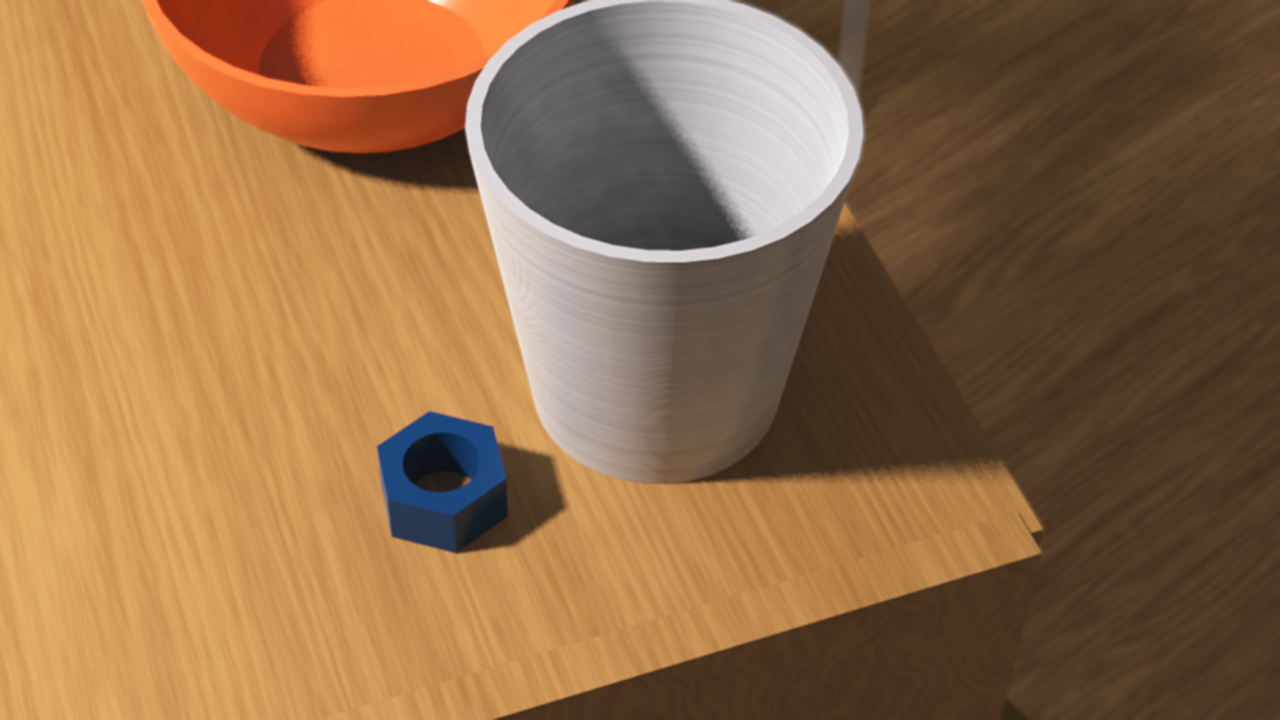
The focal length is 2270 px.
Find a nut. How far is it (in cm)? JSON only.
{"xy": [436, 454], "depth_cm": 49.9}
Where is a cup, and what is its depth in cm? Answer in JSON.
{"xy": [661, 174], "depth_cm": 51.2}
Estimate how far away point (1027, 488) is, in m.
2.37
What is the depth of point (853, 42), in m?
2.60
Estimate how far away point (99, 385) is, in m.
0.52
